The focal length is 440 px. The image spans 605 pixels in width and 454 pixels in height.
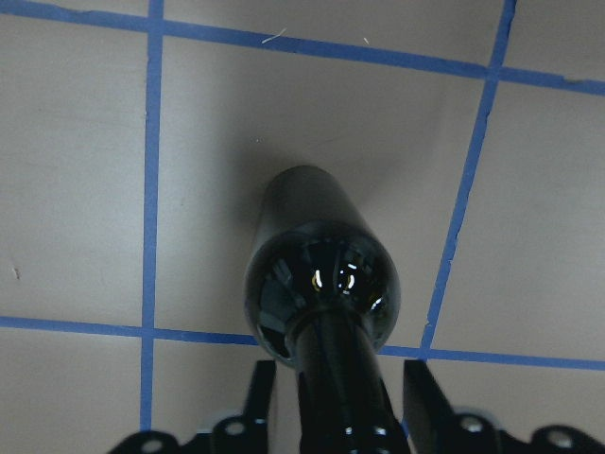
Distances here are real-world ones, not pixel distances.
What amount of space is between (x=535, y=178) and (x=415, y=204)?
9.7cm

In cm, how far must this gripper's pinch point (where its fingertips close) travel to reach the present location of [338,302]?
3.0

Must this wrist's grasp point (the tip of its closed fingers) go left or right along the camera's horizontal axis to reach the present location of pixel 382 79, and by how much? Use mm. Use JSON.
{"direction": "right", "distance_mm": 43}

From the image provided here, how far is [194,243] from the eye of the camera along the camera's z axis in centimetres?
34.7

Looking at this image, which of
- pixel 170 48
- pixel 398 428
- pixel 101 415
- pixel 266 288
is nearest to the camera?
pixel 398 428

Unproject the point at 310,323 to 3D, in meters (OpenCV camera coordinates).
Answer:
(0.001, 0.036, 0.163)

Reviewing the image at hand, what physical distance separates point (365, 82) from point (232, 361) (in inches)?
10.08

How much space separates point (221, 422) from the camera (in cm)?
11.3

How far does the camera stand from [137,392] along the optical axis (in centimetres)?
38.7

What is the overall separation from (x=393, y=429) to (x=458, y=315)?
0.290 meters

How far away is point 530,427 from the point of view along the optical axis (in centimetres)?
42.5

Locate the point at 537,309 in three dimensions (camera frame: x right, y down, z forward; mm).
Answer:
(203, 73, 384)

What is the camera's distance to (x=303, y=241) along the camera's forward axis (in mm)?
185

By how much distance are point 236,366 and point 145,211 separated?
6.16 inches

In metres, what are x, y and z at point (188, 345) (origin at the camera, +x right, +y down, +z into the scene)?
(-0.101, 0.103, 0.375)

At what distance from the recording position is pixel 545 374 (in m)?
0.406

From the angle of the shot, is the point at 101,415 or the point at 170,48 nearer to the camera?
the point at 170,48

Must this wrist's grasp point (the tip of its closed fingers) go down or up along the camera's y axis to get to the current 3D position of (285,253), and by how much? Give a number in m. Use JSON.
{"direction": "up", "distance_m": 0.047}

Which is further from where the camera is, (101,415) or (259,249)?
(101,415)

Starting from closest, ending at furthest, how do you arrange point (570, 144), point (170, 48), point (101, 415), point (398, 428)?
1. point (398, 428)
2. point (170, 48)
3. point (570, 144)
4. point (101, 415)

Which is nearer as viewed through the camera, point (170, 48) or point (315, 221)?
point (315, 221)

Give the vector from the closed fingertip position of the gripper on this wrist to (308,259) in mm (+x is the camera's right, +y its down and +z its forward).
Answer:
(-11, -45, 20)

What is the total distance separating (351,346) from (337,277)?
0.119ft

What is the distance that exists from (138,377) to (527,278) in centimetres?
34.8

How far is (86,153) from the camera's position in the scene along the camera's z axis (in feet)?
1.050

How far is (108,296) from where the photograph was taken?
0.357 metres

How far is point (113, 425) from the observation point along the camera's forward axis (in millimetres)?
397
